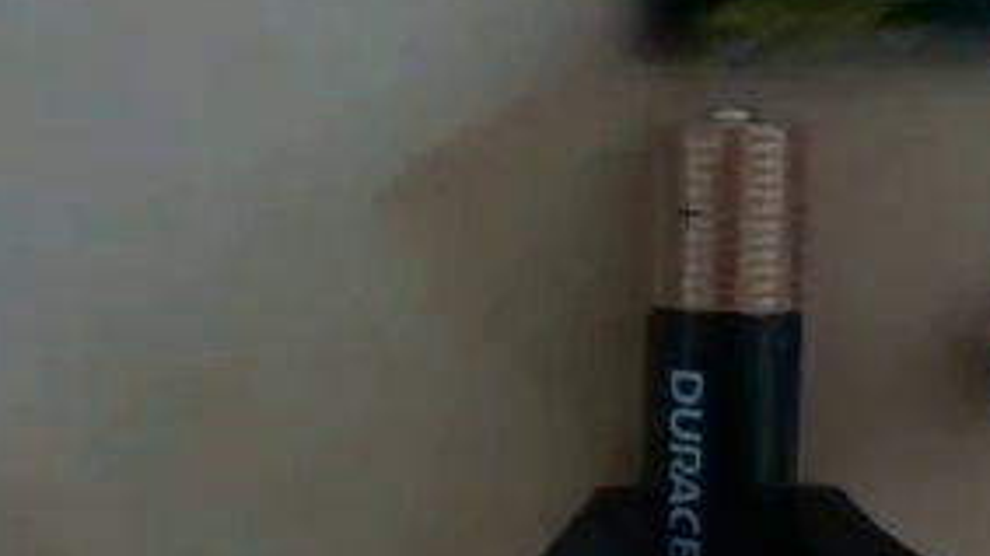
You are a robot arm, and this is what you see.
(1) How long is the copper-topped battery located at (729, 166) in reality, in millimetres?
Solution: 17 millimeters.
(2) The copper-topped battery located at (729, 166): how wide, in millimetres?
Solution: 12 millimeters.
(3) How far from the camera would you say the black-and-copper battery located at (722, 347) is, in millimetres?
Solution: 93 millimeters.
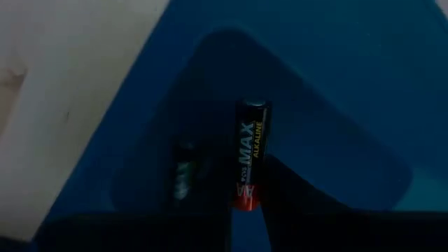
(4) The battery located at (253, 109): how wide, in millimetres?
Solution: 11 millimeters.
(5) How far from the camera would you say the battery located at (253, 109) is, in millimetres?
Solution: 80 millimeters.
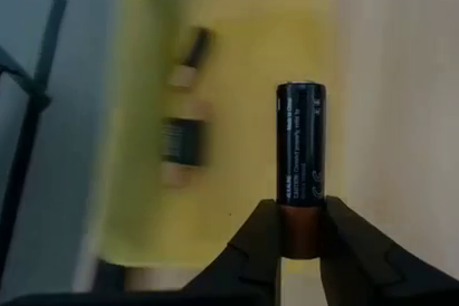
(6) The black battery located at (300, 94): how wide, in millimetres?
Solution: 13 millimeters.
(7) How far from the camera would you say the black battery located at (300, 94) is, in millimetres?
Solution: 96 millimeters.
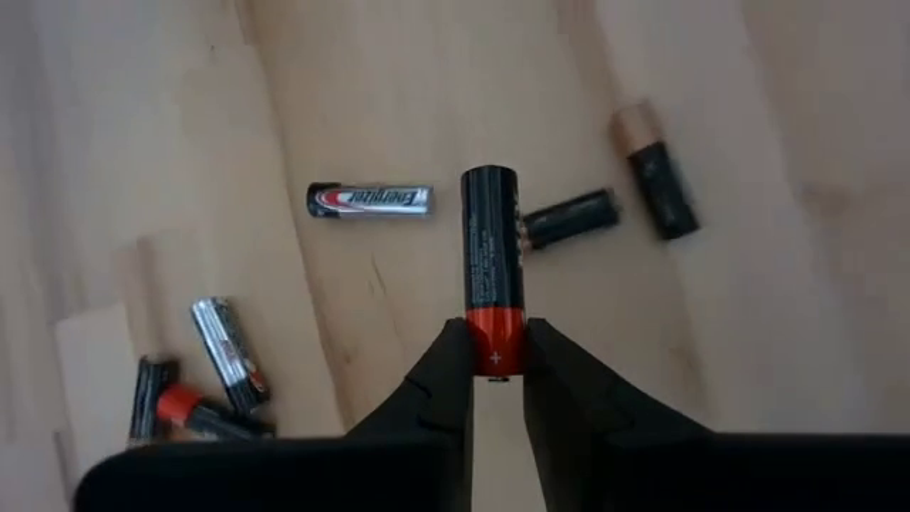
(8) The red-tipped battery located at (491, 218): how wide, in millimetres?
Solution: 13 millimeters.
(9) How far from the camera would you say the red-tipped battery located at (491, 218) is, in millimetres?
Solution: 108 millimeters.
